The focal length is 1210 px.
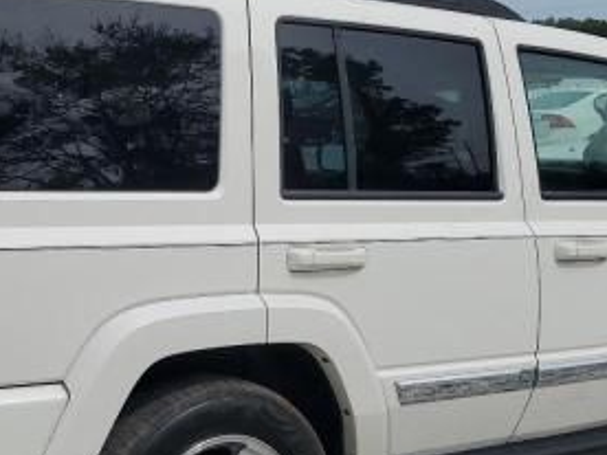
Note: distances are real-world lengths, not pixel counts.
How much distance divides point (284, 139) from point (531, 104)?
104 centimetres

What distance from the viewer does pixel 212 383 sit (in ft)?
11.0

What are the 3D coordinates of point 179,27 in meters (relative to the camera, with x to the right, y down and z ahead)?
(-0.34, -0.55, 3.36)

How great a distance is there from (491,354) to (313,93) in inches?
41.0

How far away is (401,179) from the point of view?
3755 mm

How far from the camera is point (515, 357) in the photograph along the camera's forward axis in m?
3.97

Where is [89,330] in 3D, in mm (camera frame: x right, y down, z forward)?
(-554, 267, 3093)

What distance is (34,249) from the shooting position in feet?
9.84

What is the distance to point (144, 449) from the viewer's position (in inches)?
124

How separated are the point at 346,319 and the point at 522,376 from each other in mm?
769

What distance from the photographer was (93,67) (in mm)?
3191

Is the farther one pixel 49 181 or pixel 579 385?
pixel 579 385

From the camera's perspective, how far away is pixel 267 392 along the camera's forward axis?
3.42 metres

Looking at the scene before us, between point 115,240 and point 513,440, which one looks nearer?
point 115,240

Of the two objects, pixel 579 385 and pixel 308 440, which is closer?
pixel 308 440

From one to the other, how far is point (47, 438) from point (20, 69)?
0.94m

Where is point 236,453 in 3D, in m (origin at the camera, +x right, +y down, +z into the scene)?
(-0.19, 0.65, 3.41)

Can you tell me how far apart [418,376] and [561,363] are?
2.06ft

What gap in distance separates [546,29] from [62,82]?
1.88 meters

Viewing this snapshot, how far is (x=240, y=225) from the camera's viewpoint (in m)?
3.38

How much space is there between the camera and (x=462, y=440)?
3951 mm
